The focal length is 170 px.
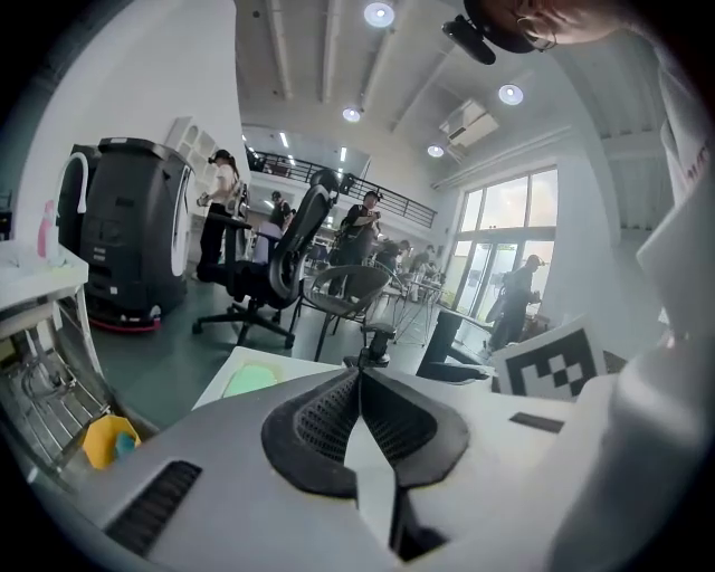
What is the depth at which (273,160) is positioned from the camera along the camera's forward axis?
4.925 meters

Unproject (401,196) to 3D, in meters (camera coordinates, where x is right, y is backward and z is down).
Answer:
(1.613, -5.696, -3.306)

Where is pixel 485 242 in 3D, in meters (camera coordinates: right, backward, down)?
(3.622, -4.065, -1.216)

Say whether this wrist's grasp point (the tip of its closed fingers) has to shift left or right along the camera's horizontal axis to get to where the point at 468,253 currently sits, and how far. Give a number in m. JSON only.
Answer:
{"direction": "right", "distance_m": 3.375}

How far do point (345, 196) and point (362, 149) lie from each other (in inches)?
71.09

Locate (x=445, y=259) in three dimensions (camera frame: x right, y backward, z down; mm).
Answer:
(2896, -5208, -862)

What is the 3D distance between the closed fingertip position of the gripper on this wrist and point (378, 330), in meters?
0.121

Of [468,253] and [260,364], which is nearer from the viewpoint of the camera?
[260,364]

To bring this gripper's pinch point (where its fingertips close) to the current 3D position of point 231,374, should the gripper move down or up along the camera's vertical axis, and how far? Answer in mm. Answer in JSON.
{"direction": "down", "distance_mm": 77}

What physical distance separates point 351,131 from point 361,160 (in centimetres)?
109.7

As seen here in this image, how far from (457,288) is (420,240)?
2.392 metres

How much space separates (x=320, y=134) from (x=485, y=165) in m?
5.419

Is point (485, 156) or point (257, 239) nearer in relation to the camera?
point (257, 239)

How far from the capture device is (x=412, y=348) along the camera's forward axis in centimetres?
168.5

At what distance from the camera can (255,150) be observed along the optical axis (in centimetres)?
469.4

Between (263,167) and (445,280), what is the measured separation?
24.800 ft

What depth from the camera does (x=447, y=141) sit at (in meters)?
3.998

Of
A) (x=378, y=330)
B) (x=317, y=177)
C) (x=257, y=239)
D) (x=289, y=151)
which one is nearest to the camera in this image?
(x=378, y=330)

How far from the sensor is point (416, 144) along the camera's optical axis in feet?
15.936

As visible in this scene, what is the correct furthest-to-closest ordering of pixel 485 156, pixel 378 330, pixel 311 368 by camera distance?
pixel 485 156, pixel 311 368, pixel 378 330

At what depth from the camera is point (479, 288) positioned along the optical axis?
402.6 centimetres

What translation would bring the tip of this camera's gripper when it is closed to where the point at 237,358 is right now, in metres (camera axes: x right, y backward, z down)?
(-0.208, -0.124, 0.067)

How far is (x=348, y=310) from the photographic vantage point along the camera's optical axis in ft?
2.962

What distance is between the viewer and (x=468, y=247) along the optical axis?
4.616 meters

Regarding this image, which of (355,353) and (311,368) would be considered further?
(355,353)

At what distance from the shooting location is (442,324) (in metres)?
0.271

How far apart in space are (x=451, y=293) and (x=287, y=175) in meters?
6.807
